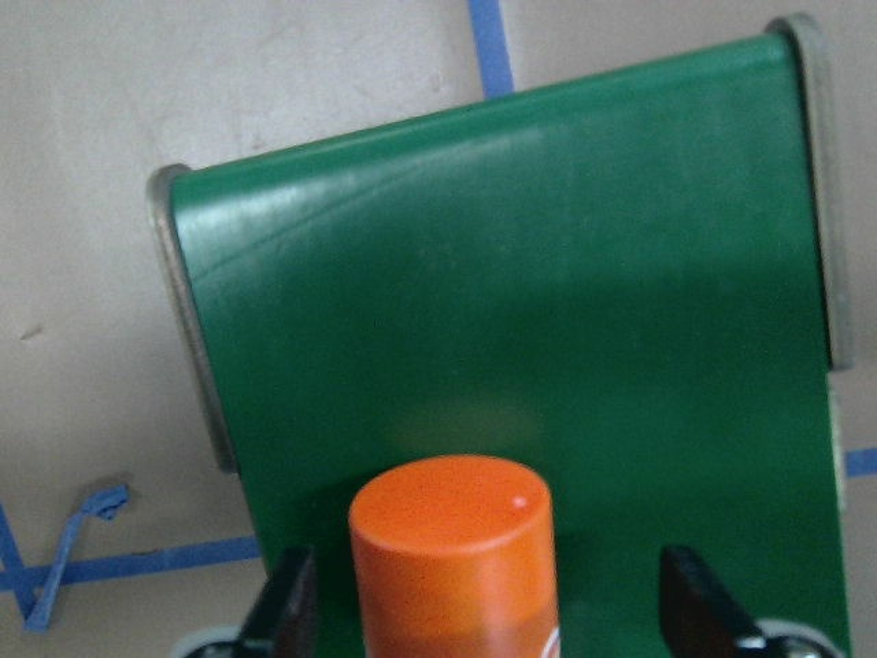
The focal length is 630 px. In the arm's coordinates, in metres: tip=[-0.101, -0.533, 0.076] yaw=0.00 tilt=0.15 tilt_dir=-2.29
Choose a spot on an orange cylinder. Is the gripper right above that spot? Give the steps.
Orange cylinder: pixel (452, 533)
Spot straight below the gripper: (491, 559)
Error right in the picture ~ -0.007 m
Error up in the picture ~ 0.021 m
Picture right, in the arm's axes = (cos(yaw), sin(yaw)) = (cos(0.00), sin(0.00)) = (1.000, 0.000)
Picture up, in the arm's axes = (-sin(yaw), cos(yaw)) = (0.000, 1.000)
Move = error right * picture right + error up * picture up = -0.007 * (1.000, 0.000) + 0.021 * (0.000, 1.000) = (-0.007, 0.021) m
Target = tip + move = (-0.101, -0.533) + (-0.007, 0.021) = (-0.108, -0.512) m
Length of the move = sqrt((-0.007)**2 + 0.021**2) = 0.022 m
Lined up (within 0.02 m)? 0.022 >= 0.02, so no
